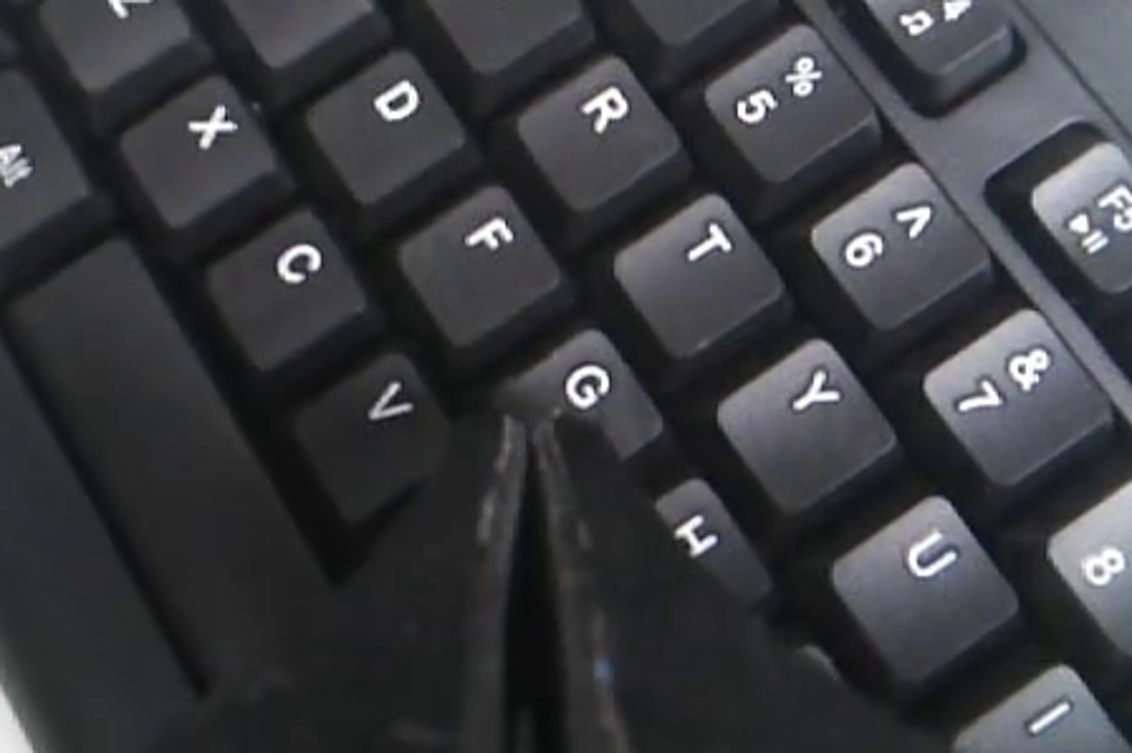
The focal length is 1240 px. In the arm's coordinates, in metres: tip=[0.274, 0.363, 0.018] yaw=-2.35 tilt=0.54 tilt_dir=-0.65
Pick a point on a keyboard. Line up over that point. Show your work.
Keyboard: pixel (466, 46)
Going straight down, the gripper lands at: (530, 562)
Error right in the image ~ -0.008 m
Error up in the image ~ 0.055 m
Image right, in the arm's axes = (cos(yaw), sin(yaw)) = (cos(-2.35), sin(-2.35)) = (-0.703, -0.711)
Image up, in the arm's axes = (-sin(yaw), cos(yaw)) = (0.711, -0.703)
Move = error right * image right + error up * image up = -0.008 * (-0.703, -0.711) + 0.055 * (0.711, -0.703) = (0.045, -0.033) m
New position = tip + move = (0.274, 0.363) + (0.045, -0.033) = (0.319, 0.330) m
Distance to move = sqrt(0.045**2 + (-0.033)**2) = 0.056 m
Lined up before moving (within 0.02 m)? 0.056 >= 0.02, so no
